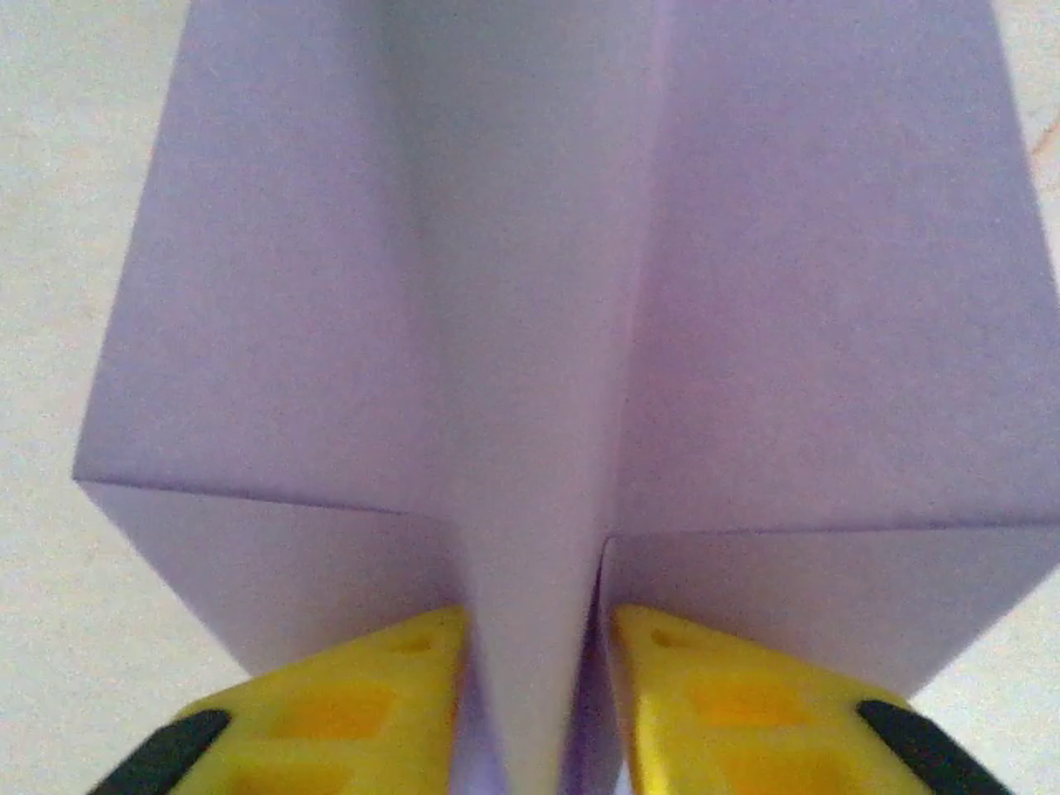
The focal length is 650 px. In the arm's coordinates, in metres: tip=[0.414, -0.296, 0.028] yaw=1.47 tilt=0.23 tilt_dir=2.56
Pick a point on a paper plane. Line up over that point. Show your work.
Paper plane: at (547, 332)
Where the gripper would land: (541, 638)
Offset right in the image ≈ 0.002 m
Offset up in the image ≈ 0.042 m
Image right, in the arm's axes = (cos(yaw), sin(yaw)) = (cos(1.47), sin(1.47)) = (0.101, 0.995)
Image up, in the arm's axes = (-sin(yaw), cos(yaw)) = (-0.995, 0.101)
Move = offset right × image right + offset up × image up = 0.002 × (0.101, 0.995) + 0.042 × (-0.995, 0.101) = (-0.042, 0.006) m
Goal = tip + move = (0.414, -0.296) + (-0.042, 0.006) = (0.372, -0.290) m
Distance to move = √((-0.042)² + 0.006²) = 0.042 m
Lined up before the move (within 0.02 m)? 0.042 ≥ 0.02, so no
